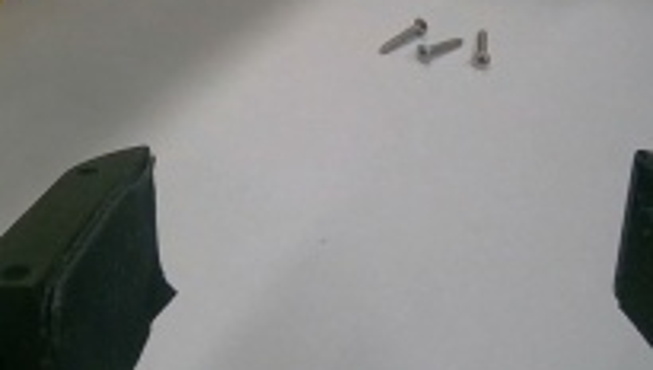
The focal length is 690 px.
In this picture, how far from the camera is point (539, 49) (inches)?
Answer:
Somewhere near 11.6 inches.
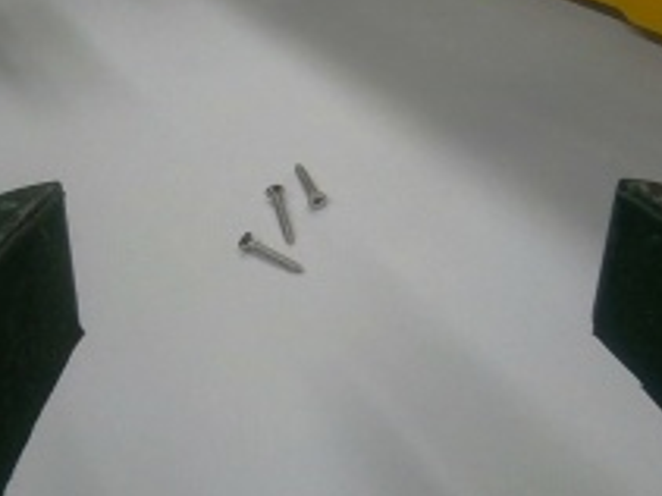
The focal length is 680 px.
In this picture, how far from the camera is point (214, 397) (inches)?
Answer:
Somewhere near 7.9 inches.
